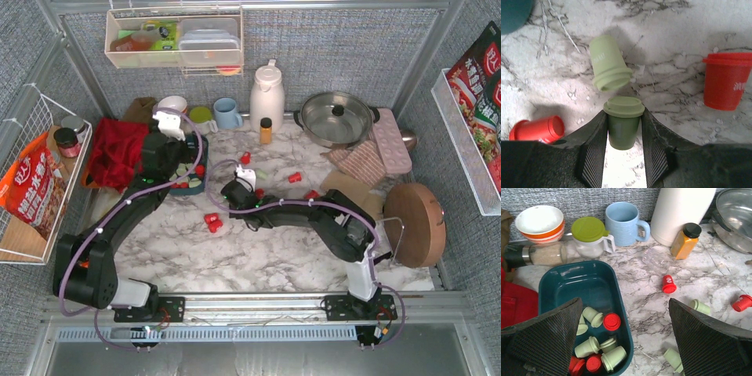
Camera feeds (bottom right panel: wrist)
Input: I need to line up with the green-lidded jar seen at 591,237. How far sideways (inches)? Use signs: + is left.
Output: 3.1
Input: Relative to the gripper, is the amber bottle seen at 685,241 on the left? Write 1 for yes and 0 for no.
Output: 0
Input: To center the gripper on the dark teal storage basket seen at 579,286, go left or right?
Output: left
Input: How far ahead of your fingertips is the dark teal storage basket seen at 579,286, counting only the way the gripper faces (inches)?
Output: 6.3
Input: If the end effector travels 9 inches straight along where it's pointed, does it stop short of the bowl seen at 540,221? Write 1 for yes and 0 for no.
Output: 1
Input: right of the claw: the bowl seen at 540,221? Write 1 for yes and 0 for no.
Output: 0
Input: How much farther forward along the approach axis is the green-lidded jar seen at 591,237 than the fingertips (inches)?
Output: 9.5
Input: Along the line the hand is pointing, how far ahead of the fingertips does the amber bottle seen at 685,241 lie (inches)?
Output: 9.9
